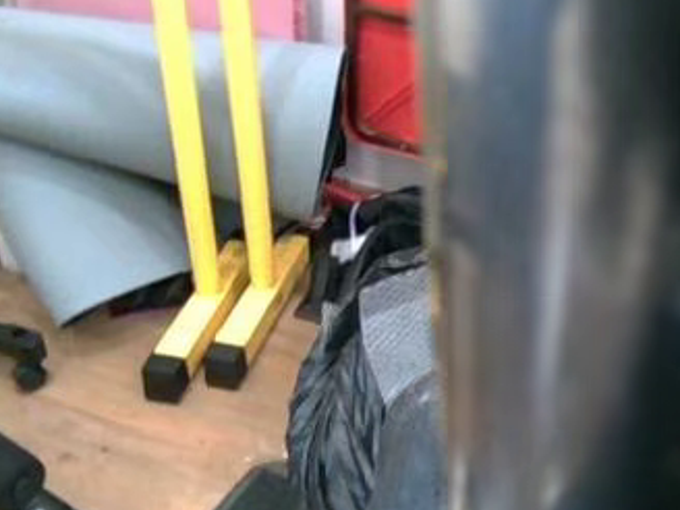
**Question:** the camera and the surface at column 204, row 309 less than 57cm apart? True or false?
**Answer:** False.

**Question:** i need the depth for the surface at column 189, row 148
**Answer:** About 112.4cm.

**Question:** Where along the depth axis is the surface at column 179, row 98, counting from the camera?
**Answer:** About 108.0cm.

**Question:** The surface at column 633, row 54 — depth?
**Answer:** About 5.7cm.

